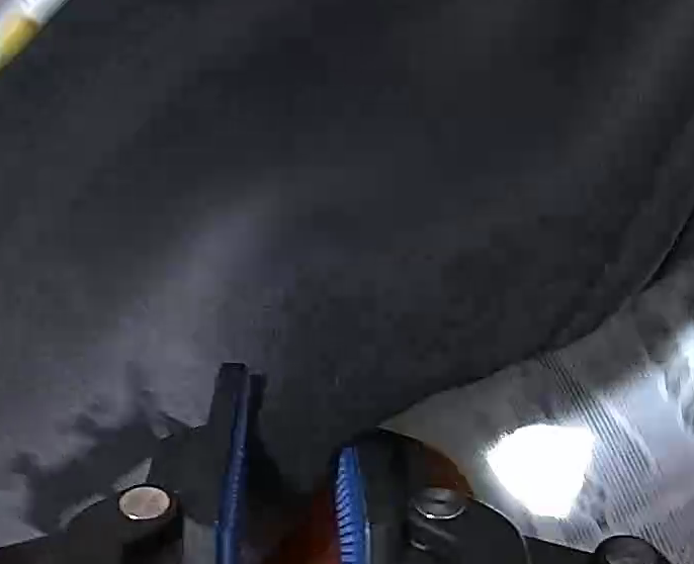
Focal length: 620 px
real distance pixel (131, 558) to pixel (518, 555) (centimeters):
4.9
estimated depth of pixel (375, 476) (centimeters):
9.2
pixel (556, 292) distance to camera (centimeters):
11.3
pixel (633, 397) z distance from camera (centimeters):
11.4
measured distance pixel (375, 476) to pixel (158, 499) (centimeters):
3.2
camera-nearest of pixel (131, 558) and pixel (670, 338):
pixel (131, 558)
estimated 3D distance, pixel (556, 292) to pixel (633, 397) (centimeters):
2.8
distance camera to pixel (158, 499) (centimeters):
8.0
